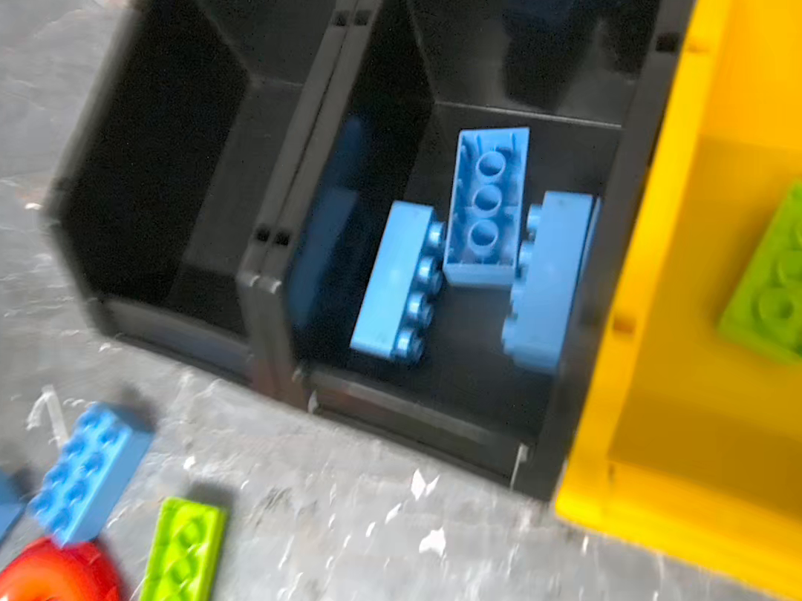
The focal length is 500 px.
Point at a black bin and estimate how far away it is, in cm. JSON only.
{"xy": [497, 35], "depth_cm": 21.3}
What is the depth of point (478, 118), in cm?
25.9
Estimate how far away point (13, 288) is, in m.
0.335
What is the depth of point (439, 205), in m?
0.255
